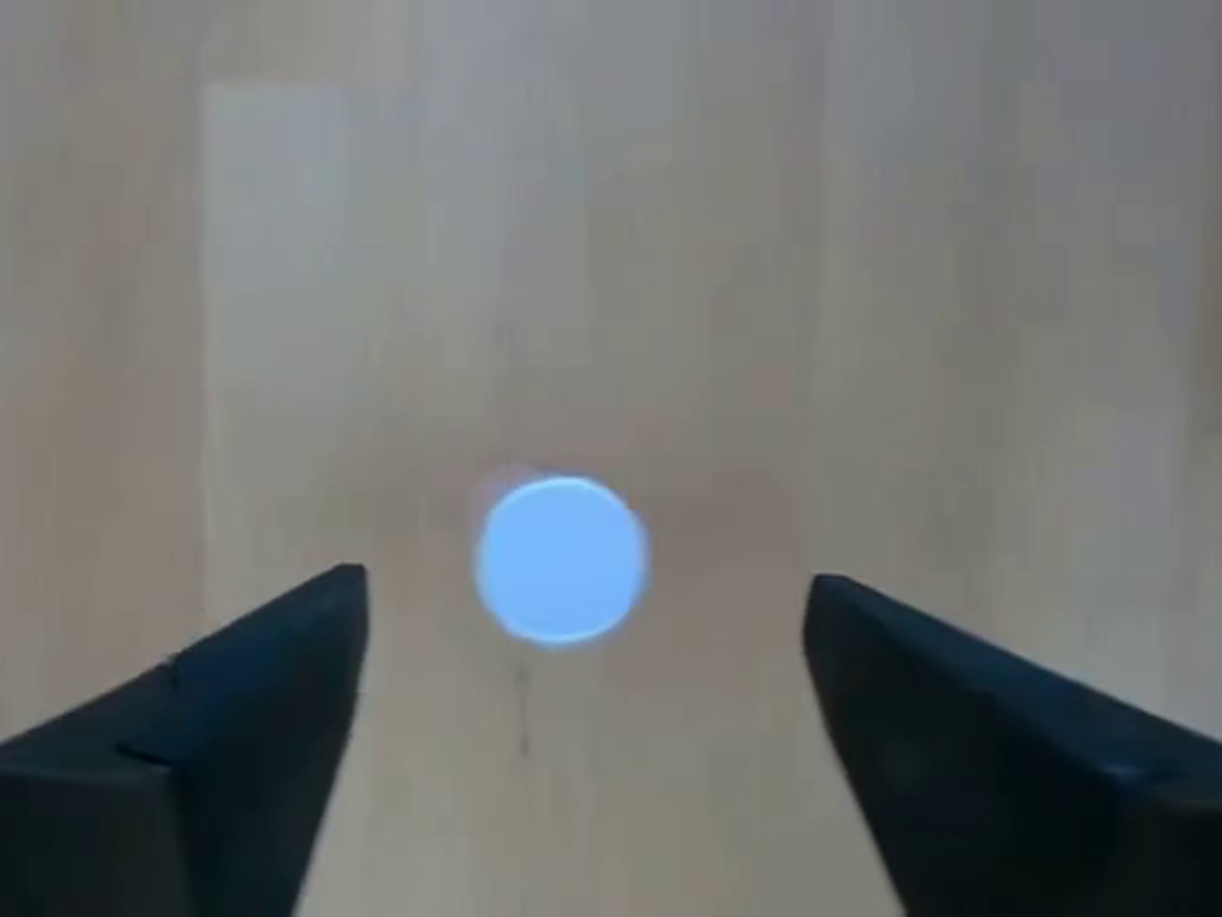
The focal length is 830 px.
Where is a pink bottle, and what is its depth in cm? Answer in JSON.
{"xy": [561, 561], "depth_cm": 13.2}
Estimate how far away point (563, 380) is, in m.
0.190
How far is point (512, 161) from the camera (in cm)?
18.6
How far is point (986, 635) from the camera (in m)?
0.202
